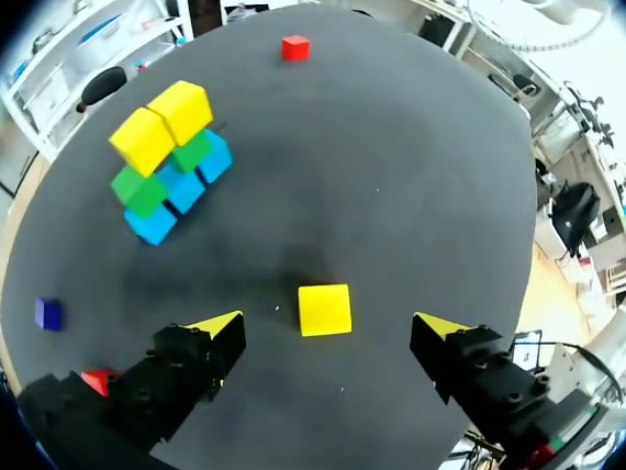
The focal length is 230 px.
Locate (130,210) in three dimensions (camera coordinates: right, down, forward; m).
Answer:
(-0.142, -0.018, 0.137)

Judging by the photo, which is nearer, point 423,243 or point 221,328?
point 221,328

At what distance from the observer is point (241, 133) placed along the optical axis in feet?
0.685

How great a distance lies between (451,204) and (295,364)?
20.3 cm

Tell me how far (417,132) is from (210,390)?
0.957 feet

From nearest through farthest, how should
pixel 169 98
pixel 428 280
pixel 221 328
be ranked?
pixel 221 328 → pixel 169 98 → pixel 428 280

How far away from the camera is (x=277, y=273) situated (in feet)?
0.549

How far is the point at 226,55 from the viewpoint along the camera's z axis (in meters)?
0.266

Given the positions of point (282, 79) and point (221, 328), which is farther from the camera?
point (282, 79)

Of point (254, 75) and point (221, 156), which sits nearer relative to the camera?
point (221, 156)

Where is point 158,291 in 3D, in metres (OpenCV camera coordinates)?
(-0.126, 0.046, 0.154)

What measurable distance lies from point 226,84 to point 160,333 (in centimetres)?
29.1

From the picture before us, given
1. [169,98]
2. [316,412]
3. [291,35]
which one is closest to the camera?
[169,98]

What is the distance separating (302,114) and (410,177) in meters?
0.130

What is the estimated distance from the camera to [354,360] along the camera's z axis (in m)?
0.150

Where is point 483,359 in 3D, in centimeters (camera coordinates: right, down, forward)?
(5.5, 4.2, 5.2)

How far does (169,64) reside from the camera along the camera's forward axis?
259 mm

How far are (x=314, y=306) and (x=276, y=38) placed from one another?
1.380 feet

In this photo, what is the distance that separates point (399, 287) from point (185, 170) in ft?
0.617

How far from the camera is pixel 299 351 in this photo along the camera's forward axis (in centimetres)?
15.0

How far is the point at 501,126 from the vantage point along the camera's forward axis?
0.273 metres

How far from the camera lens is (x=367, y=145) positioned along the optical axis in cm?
21.5

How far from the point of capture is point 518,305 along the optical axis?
0.559 feet
